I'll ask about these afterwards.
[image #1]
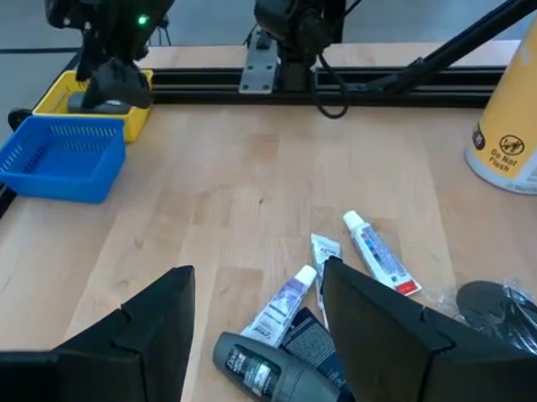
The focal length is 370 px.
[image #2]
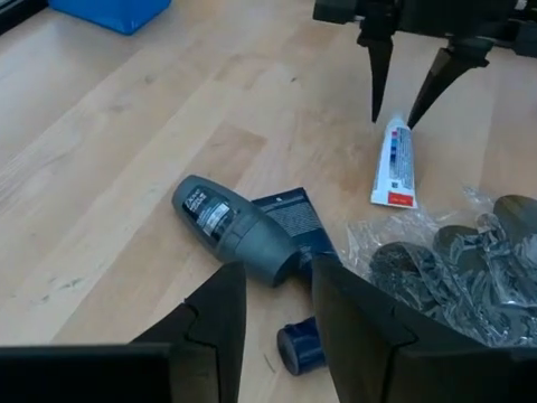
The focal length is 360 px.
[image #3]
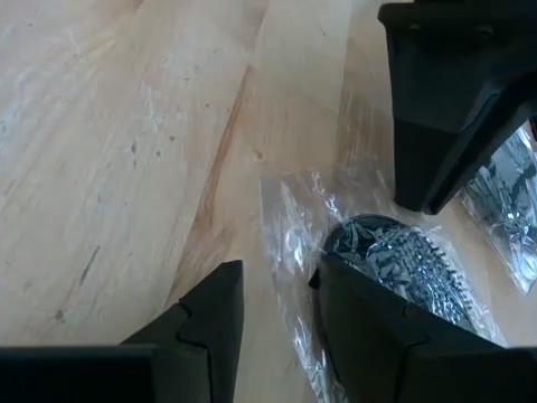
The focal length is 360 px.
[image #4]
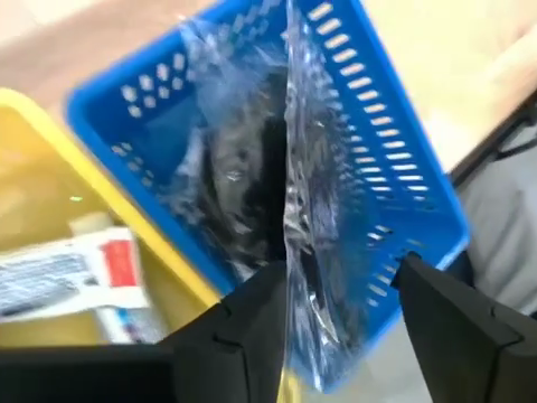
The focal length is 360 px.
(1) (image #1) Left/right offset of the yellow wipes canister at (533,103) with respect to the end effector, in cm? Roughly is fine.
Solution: 28 cm right
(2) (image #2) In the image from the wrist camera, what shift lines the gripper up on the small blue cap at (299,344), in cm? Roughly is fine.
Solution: 2 cm right; 9 cm down
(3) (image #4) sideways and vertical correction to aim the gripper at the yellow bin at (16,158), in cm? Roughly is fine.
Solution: 13 cm left; 2 cm up
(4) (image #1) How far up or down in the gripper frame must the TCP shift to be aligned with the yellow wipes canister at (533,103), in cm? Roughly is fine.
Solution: 3 cm up
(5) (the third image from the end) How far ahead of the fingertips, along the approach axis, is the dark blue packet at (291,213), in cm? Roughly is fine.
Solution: ~16 cm
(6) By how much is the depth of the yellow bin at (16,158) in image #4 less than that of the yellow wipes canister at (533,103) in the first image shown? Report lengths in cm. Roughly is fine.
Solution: 20 cm
